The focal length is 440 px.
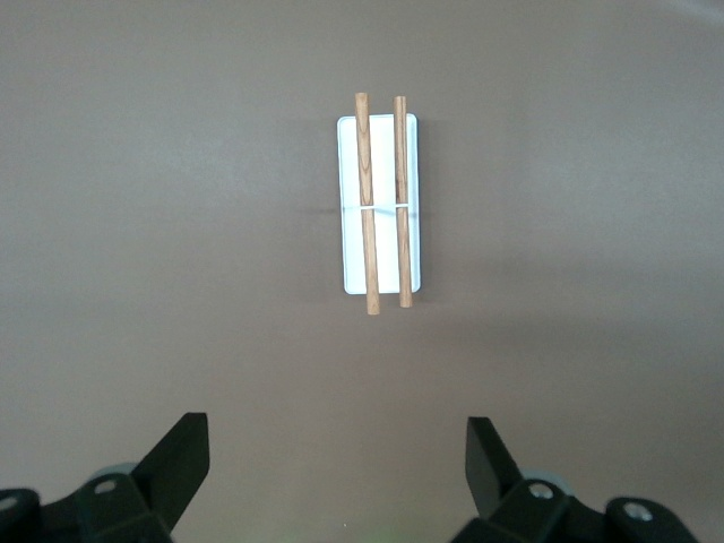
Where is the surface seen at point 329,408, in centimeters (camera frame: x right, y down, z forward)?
(-5.3, 19.6, 64.8)

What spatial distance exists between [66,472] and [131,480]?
2.389ft

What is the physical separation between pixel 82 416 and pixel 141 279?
236 mm

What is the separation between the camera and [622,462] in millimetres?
652

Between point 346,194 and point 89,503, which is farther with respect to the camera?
point 346,194

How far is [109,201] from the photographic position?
60.7cm

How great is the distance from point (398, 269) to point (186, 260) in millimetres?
304

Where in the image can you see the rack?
(379,204)

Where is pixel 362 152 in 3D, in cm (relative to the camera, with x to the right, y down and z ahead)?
(-0.3, -13.3, 47.1)

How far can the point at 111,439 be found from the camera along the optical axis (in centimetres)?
66.1

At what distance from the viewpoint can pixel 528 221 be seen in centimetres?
60.3

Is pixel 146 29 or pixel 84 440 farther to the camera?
pixel 84 440

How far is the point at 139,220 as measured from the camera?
0.611 meters

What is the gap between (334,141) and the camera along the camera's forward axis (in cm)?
59.1

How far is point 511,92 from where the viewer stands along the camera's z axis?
0.578 m

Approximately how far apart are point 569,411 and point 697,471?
0.717 ft

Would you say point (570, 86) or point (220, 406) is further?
point (220, 406)

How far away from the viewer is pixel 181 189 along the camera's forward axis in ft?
1.980
